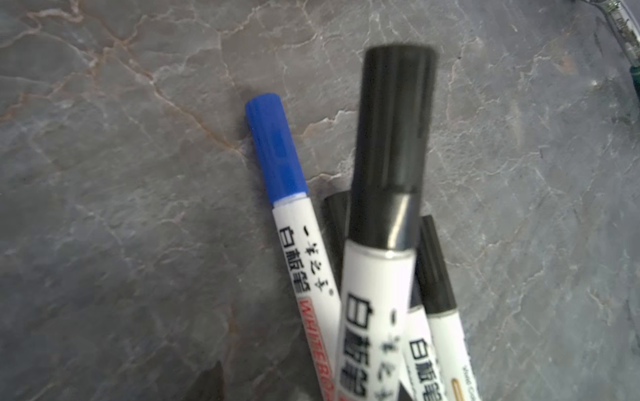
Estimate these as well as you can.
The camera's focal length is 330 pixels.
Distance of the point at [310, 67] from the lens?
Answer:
5.4 in
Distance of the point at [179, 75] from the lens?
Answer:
4.4 in
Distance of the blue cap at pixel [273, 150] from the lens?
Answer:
4.3 in
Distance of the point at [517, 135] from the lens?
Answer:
7.6 in
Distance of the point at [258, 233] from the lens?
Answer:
4.5 in
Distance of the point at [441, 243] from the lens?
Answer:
6.0 in
